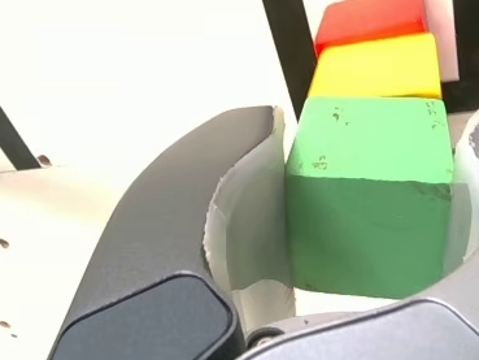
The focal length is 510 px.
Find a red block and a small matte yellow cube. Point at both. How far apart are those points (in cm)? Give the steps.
Red block: pixel (393, 12), depth ≈ 18.8 cm
Small matte yellow cube: pixel (396, 66), depth ≈ 16.1 cm
Offset across the image ≈ 2.6 cm
Depth offset = 18.8 - 16.1 = 2.7 cm
Distance = sqrt(offset across the image^2 + depth offset^2) = sqrt(2.6^2 + 2.7^2) = 3.7 cm
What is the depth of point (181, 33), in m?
0.241
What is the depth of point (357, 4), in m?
0.206
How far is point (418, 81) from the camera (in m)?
0.151
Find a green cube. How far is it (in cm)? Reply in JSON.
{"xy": [370, 161], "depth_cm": 11.4}
